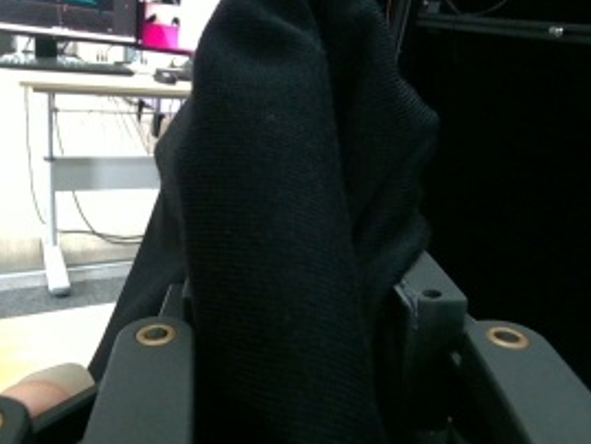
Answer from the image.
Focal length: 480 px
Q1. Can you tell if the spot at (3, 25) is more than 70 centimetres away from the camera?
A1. Yes.

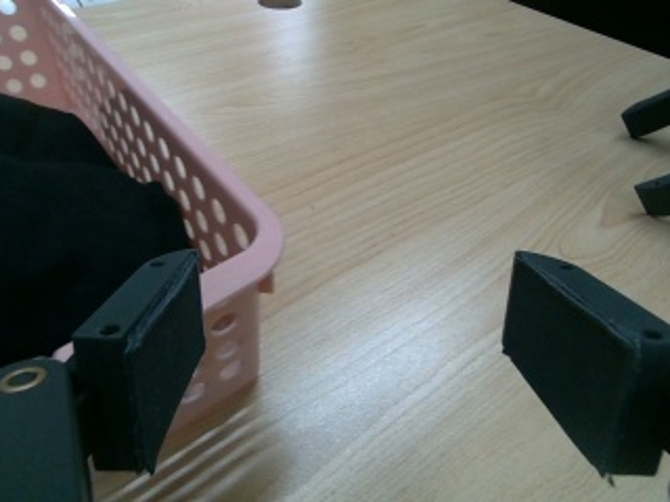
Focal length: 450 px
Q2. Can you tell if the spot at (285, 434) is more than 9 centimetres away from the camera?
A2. Yes.

